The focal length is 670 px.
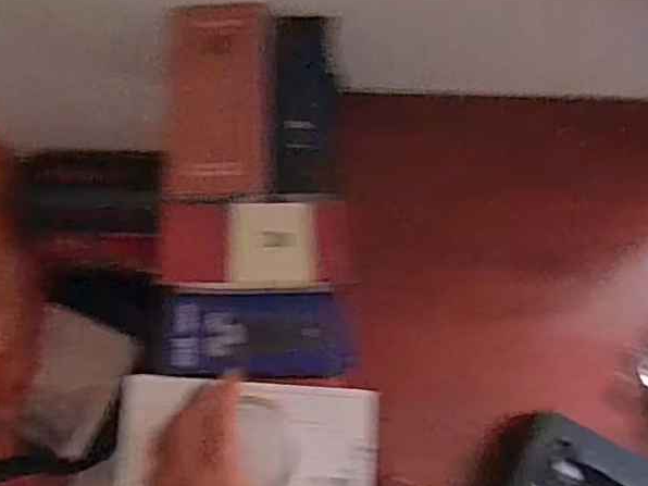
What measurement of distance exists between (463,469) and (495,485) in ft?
0.159

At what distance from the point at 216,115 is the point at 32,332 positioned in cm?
58.8

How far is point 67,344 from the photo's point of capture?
3.402 ft

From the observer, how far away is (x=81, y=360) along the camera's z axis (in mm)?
1036

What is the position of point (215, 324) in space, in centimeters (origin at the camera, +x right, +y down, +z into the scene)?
(-9.6, 7.2, 58.5)

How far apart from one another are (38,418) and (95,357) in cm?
12.5

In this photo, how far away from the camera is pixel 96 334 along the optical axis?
1064 mm

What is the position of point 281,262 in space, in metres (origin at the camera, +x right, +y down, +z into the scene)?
(-0.039, 0.017, 0.585)

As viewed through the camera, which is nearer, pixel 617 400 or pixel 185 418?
pixel 185 418

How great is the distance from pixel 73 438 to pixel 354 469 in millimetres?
591

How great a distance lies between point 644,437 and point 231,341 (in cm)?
43.8

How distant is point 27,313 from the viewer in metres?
1.001

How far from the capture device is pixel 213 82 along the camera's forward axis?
612 mm

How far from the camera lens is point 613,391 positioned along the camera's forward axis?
2.403 feet

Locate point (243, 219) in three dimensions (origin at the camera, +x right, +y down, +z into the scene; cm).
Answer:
(-7.1, -2.1, 57.6)

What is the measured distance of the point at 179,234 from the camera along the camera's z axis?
575 mm

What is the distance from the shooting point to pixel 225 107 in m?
0.615

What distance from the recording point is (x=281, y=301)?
589 mm

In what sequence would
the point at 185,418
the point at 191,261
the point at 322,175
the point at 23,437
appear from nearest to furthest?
the point at 185,418
the point at 191,261
the point at 322,175
the point at 23,437

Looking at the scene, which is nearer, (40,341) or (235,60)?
(235,60)

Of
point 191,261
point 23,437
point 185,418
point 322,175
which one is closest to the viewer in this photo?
point 185,418

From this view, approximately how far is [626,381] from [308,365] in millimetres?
357

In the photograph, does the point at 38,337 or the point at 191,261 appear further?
the point at 38,337
